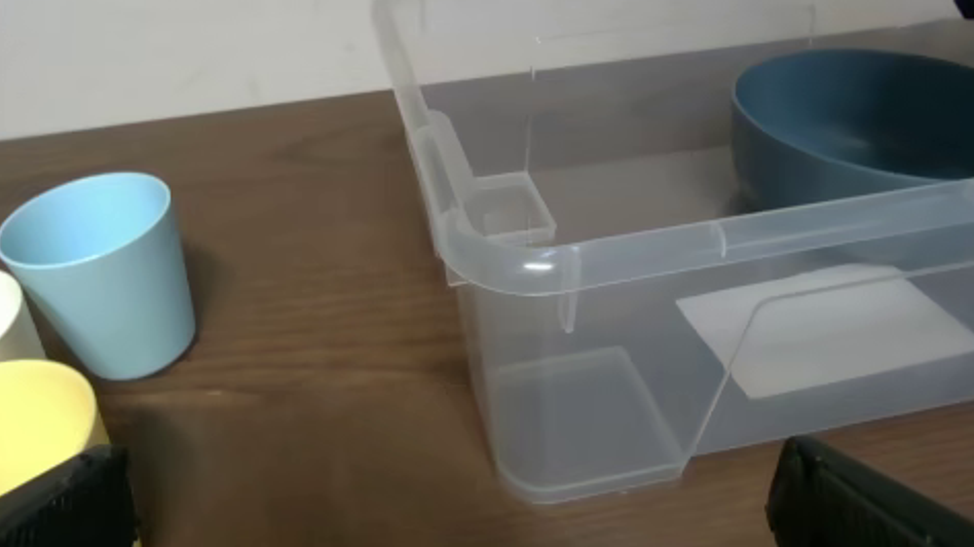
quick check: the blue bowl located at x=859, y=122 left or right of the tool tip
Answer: right
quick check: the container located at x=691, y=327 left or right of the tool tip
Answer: right
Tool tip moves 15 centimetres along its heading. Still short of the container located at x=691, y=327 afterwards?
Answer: no
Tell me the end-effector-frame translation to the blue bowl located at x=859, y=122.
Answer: 27.1 centimetres right, then 4.7 centimetres down, then 34.5 centimetres forward
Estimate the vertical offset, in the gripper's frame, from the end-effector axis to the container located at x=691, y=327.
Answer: 4.5 centimetres down
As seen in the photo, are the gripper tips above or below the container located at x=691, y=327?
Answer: below
